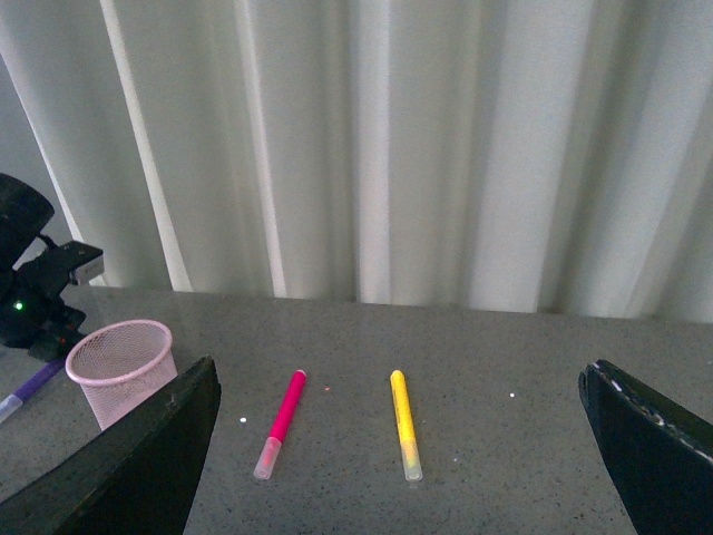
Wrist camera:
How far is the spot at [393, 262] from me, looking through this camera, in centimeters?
About 61.9cm from the camera.
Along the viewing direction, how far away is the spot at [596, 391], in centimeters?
Estimated at 9.3cm.
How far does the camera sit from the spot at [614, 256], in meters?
Depth: 0.591m.
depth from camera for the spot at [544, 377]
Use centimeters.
Somewhere near 51.3cm.
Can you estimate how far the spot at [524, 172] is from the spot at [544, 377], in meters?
Around 0.246m, point to point.
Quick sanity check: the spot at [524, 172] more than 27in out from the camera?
No
